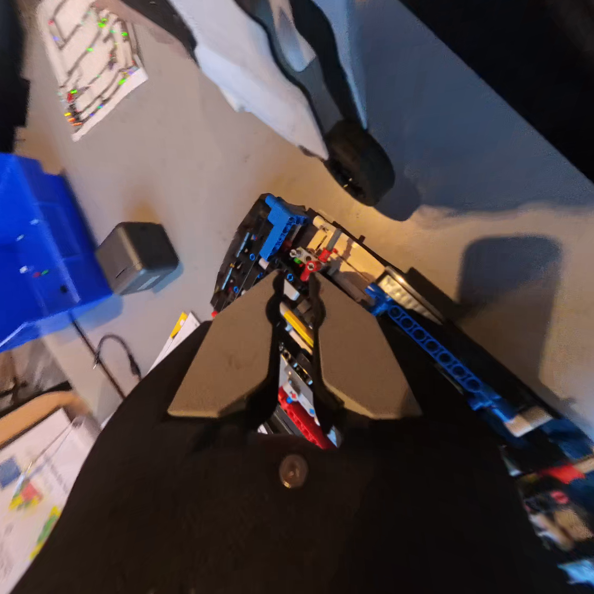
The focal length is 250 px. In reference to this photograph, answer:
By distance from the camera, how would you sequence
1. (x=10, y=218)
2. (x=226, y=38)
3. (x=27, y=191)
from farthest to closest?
(x=10, y=218) > (x=27, y=191) > (x=226, y=38)

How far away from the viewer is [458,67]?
0.480 ft

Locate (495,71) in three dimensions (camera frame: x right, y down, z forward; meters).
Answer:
(0.111, -0.127, 0.140)

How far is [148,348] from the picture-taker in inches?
14.54

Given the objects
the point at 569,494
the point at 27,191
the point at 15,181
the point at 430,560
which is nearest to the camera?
the point at 430,560

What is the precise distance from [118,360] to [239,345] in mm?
444

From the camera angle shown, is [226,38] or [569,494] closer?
[226,38]

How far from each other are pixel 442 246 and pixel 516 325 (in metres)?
0.070

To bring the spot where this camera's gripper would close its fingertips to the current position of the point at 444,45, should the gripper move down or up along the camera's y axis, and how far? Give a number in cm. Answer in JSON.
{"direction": "up", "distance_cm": 13.3}

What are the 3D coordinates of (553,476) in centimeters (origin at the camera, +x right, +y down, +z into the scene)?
(12.1, 8.5, 11.8)

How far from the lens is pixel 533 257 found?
152 millimetres

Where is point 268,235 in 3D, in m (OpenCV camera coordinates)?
(-0.020, -0.042, 0.171)

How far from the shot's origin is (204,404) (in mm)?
66

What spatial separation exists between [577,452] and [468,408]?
0.130 meters

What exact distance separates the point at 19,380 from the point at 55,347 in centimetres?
337.9

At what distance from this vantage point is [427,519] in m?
0.044

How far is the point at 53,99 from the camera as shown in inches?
12.92

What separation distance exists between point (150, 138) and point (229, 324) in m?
0.285

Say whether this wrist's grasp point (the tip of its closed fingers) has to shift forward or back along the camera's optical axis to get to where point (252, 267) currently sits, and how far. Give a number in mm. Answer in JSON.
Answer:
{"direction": "forward", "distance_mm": 31}

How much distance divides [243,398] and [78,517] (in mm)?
36

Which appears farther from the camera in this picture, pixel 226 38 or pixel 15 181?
pixel 15 181

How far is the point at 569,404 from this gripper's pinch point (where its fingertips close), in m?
0.195

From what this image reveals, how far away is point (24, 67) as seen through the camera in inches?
13.77

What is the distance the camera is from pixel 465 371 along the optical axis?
0.395 feet

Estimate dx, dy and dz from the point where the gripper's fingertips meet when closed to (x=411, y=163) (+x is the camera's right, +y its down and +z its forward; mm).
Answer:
(78, -75, 16)

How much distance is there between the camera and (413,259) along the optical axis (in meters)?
0.182
